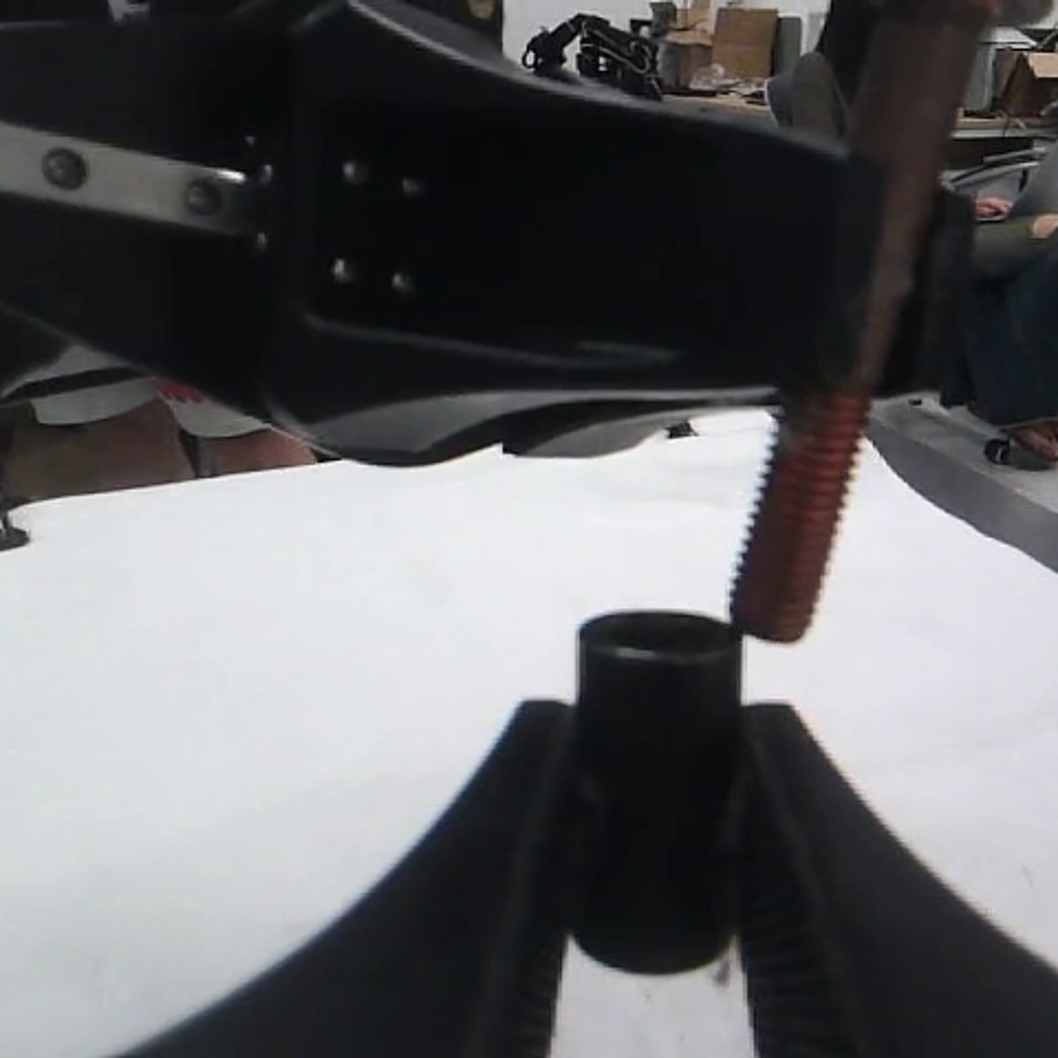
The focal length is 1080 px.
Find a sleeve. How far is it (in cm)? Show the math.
Pixel: (660, 664)
Opposite edges: (643, 973), (657, 612)
Size in pixels = √((657 - 643)² + (973 - 612)²) = 361 px
True size ≈ 3.5 cm
Depth = focal length × true size / size in pixels = 1080 × 3.5 / 361 = 10.5 cm
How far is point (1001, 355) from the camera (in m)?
2.64
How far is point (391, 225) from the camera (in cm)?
13.7
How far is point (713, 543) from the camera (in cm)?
59.3
